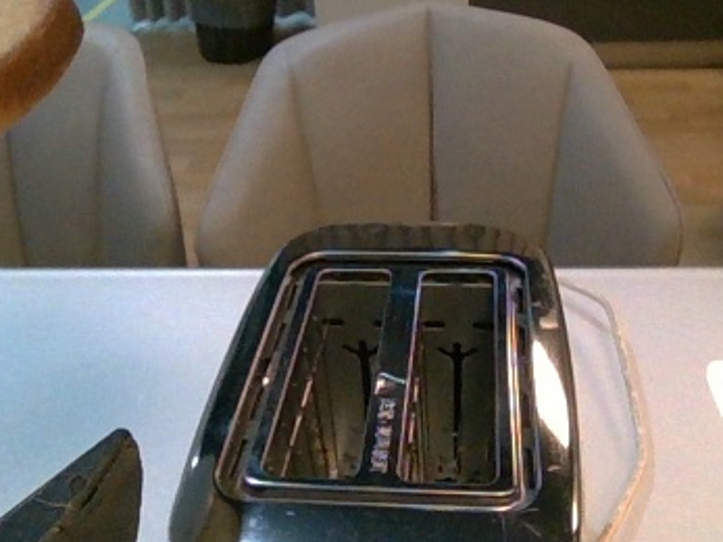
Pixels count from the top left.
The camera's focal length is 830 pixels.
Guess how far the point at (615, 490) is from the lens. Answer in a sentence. The point at (615, 490) sits about 0.535 m away.
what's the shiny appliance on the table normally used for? it's used for toasting slices of bread.
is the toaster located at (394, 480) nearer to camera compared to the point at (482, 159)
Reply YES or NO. YES
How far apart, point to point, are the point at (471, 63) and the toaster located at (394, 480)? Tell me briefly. ~0.679 m
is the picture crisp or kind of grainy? it's kind of grainy and a bit soft.
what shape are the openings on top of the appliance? long rectangles
